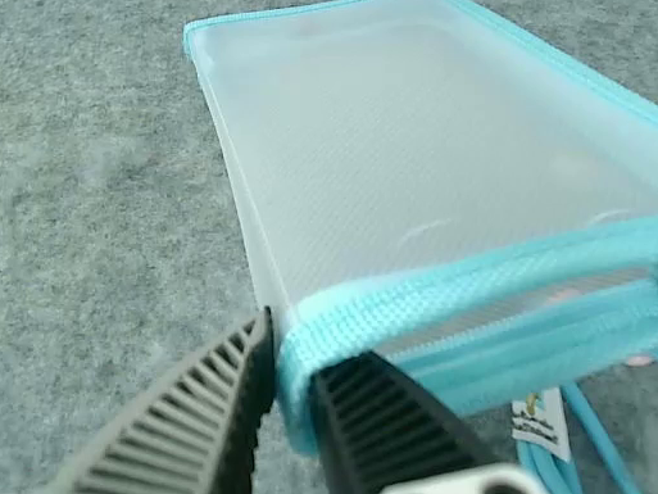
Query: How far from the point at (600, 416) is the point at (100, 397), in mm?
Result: It's about 166 millimeters.
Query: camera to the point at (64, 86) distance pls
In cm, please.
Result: The camera is 26.8 centimeters from the point at (64, 86).
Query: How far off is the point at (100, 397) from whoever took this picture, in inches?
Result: Looks like 7.9 inches.
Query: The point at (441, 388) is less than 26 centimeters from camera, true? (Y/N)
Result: Y
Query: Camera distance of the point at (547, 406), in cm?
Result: About 19.0 centimeters.
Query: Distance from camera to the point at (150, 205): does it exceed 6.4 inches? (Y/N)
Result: Y
